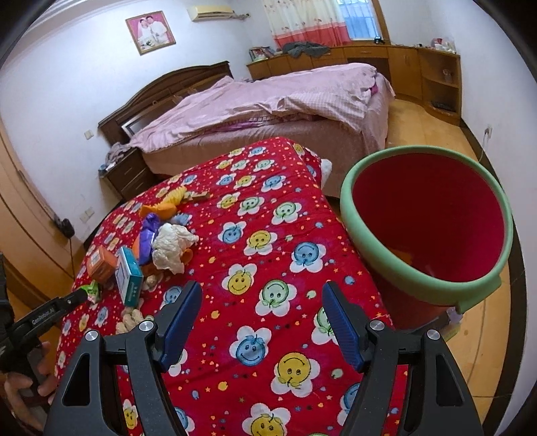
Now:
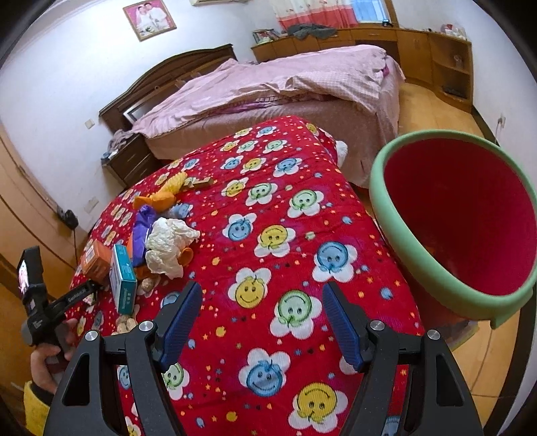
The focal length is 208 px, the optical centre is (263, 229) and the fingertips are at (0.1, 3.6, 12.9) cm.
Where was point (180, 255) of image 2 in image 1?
[182, 255]
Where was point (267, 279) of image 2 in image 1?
[254, 272]
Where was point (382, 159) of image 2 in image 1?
[353, 175]
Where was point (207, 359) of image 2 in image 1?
[203, 338]
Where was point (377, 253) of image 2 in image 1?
[343, 250]
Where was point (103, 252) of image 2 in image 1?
[107, 256]
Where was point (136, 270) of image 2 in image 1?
[141, 268]
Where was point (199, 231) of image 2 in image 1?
[198, 236]
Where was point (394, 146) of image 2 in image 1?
[365, 163]
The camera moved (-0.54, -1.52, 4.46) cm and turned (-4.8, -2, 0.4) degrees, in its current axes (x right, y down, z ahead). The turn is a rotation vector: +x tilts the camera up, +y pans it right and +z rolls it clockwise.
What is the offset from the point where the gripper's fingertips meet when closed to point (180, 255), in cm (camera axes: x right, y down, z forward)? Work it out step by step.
Match in image 1: (182, 255)
Lens distortion: small
Without the rotation = (182, 255) rotated by (4.8, 2, -0.4) degrees = (191, 238)
Disparity in y = 238 - 255 = -17 px
Pixels from centre = 238 - 229 = 9 px
Depth = (focal length · move down - pixels from centre · move ahead) / disparity = (208 · (-1.52) - 9 · 4.46) / (-17) = (-316.16 - 40.14) / (-17) = -356.3 / (-17) = 21.0 cm
Right of the camera ≈ -9.0 cm
Down from the camera ≈ 2.8 cm
From the fingertips = (right, down, depth) - fingertips = (-9.0, 2.8, 21.0) - (0.1, 3.6, 12.9) = (-9.1, -0.8, 8.1) cm
Between the fingers? no
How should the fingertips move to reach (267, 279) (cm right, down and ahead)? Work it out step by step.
Match in image 1: (254, 272)
Lens distortion: small
Without the rotation = (254, 272) rotated by (4.8, 2, -0.4) degrees = (262, 254)
Disparity in y = 254 - 279 = -25 px
Pixels from centre = 254 - 229 = 25 px
Depth = (focal length · move down - pixels from centre · move ahead) / disparity = (208 · (-1.52) - 25 · 4.46) / (-25) = (-316.16 - 111.5) / (-25) = -427.66 / (-25) = 17.1 cm
Right of the camera = (x - centre x) · depth / focal length = (267 - 263) · 17.1 / 208 = 0.3 cm
Down from the camera = (y - centre y) · depth / focal length = (279 - 229) · 17.1 / 208 = 4.1 cm
From the fingertips = (right, down, depth) - fingertips = (0.3, 4.1, 17.1) - (0.1, 3.6, 12.9) = (0.2, 0.5, 4.2) cm
Between the fingers? no
